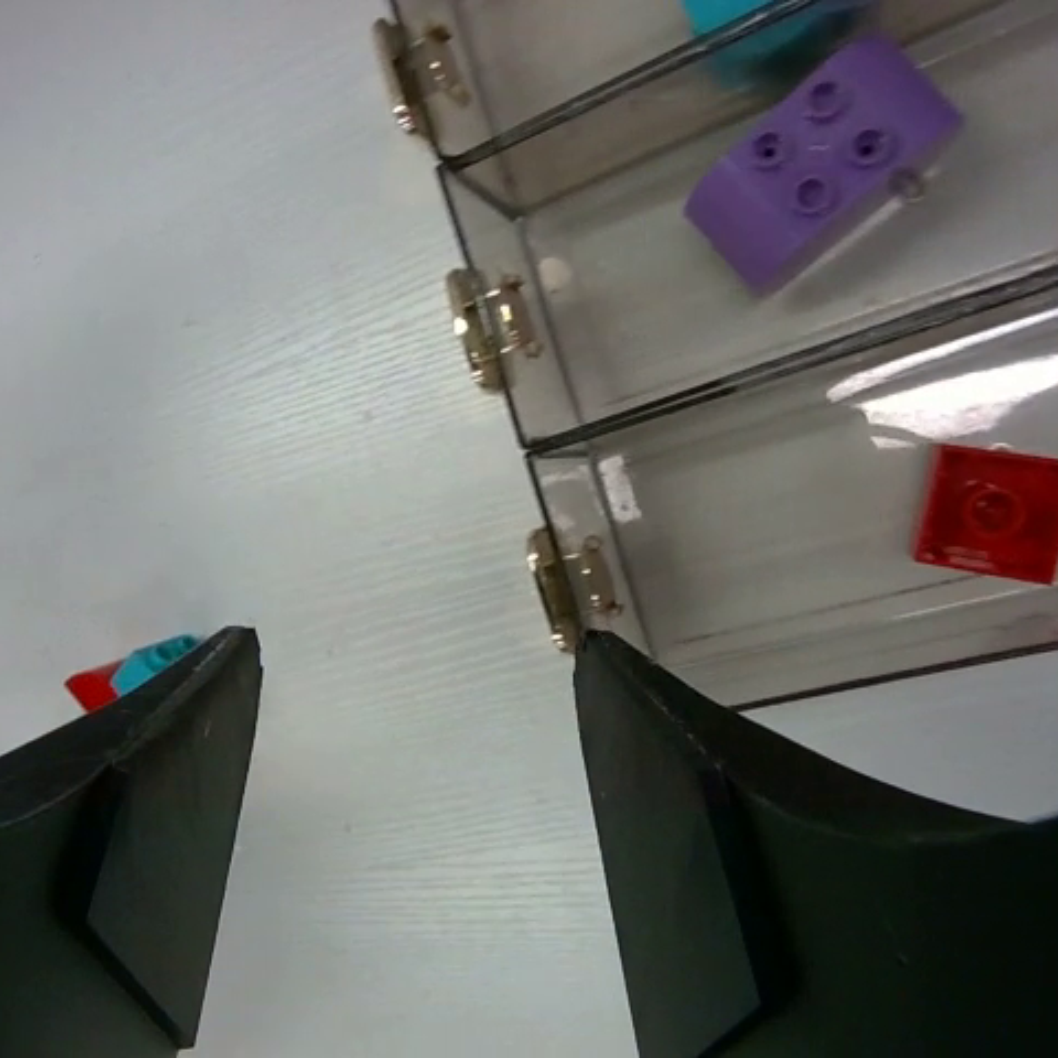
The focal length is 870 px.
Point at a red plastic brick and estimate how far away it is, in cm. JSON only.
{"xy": [997, 516], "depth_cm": 22.1}
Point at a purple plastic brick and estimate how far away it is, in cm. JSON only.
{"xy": [865, 126], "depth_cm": 20.7}
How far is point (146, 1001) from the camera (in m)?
0.093
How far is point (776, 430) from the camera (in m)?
0.260
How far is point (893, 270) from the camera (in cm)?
24.4
